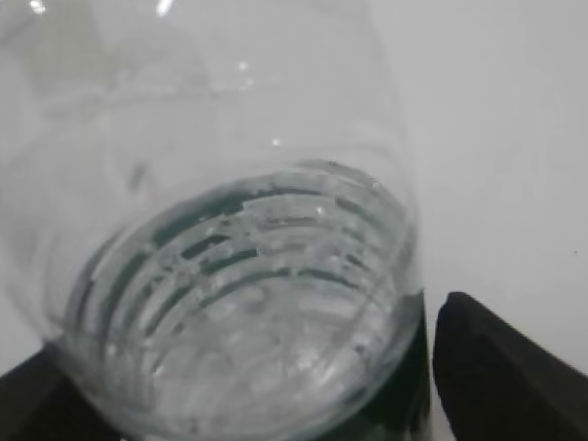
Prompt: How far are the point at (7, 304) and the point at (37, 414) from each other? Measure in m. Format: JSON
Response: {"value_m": 0.162}

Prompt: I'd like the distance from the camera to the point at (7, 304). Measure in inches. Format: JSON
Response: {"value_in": 8.4}

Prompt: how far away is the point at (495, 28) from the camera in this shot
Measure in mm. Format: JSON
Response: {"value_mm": 310}

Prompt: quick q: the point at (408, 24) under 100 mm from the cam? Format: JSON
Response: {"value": false}

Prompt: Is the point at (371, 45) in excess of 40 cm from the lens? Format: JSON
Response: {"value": false}

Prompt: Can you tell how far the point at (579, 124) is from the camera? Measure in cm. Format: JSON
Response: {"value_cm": 23.1}

